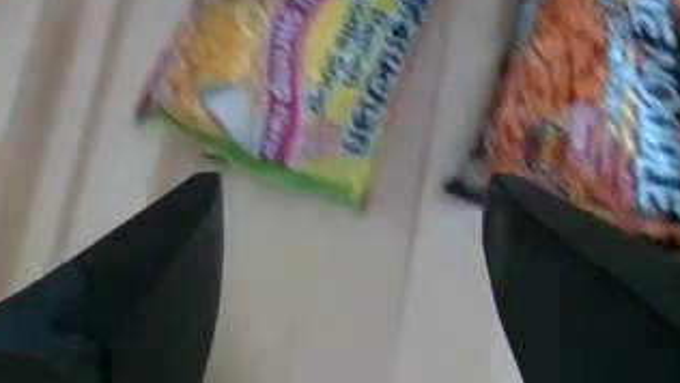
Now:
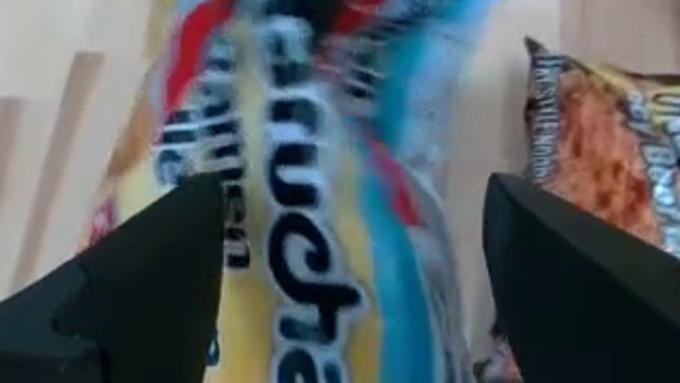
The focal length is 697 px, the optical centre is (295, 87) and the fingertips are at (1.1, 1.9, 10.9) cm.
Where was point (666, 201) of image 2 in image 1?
[616, 61]
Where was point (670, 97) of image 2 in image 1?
out of view
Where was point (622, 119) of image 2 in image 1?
out of view
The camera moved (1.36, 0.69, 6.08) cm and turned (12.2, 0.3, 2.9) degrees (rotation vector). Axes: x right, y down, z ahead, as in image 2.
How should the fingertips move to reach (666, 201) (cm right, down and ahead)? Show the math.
In image 1: (616, 61)
Lens distortion: small
With the camera's turn undone = (616, 61) rotated by (-12.2, -0.3, -2.9) degrees = (618, 194)
Disparity in x = 618 - 666 = -48 px
Pixels from centre = 618 - 295 = 323 px
Depth = (focal length * move right - pixels from centre * move ahead) / disparity = (697 * 1.36 - 323 * 6.08) / (-48) = (947.92 - 1963.84) / (-48) = -1015.92 / (-48) = 21.2 cm
Right of the camera = (x - centre x) * depth / focal length = (666 - 295) * 21.2 / 697 = 11.3 cm
Down from the camera = (y - centre y) * depth / focal length = (201 - 87) * 21.2 / 697 = 3.5 cm
From the fingertips = (right, down, depth) - fingertips = (11.3, 3.5, 21.2) - (1.1, 1.9, 10.9) = (10.2, 1.6, 10.3) cm
Would closing now pinch that exact spot? no
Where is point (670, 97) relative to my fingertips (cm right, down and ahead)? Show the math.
In image 1: out of view, so can't triangulate
Depth ~ 23.2 cm
Right of the camera = (x - centre x) * depth / focal length = (670 - 295) * 23.2 / 697 = 12.5 cm
Down from the camera = (y - centre y) * depth / focal length = (97 - 87) * 23.2 / 697 = 0.3 cm
From the fingertips = (right, down, depth) - fingertips = (12.5, 0.3, 23.2) - (1.1, 1.9, 10.9) = (11.4, -1.6, 12.3) cm
Would closing now pinch that exact spot? no
